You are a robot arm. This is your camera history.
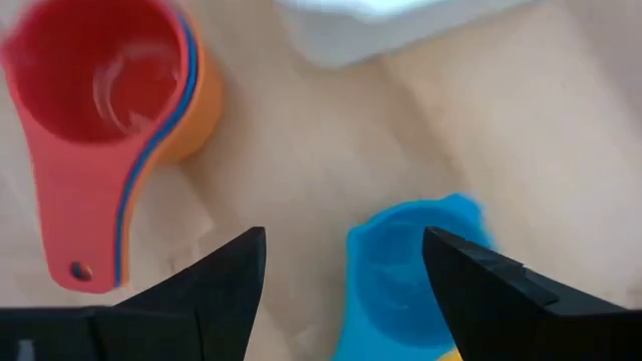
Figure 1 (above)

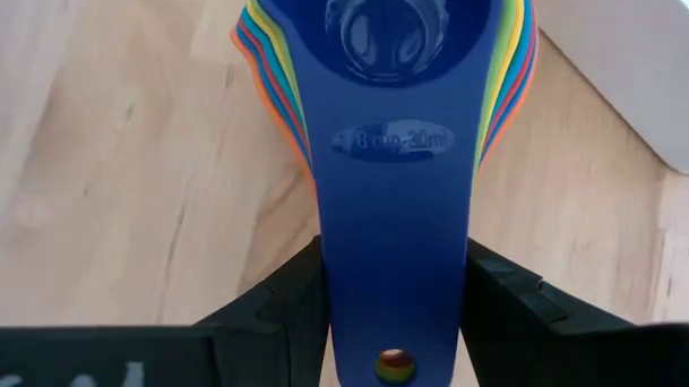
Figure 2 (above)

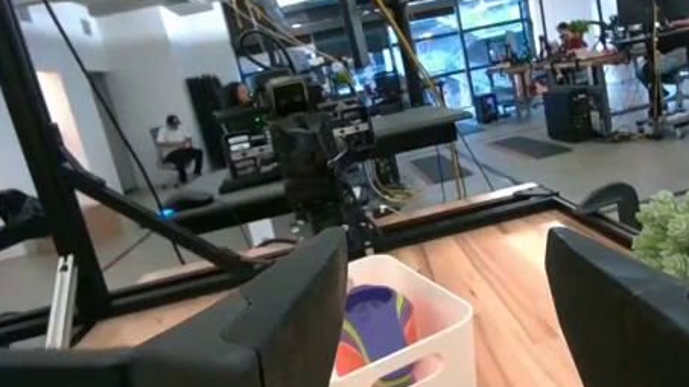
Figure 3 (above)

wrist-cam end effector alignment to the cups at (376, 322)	left 3.8 centimetres, down 21.0 centimetres
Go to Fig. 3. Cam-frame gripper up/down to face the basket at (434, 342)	down
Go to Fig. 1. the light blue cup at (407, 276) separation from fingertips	9.7 centimetres
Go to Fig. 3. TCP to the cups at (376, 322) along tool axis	23.5 centimetres
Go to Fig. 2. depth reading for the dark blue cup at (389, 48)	7.5 centimetres
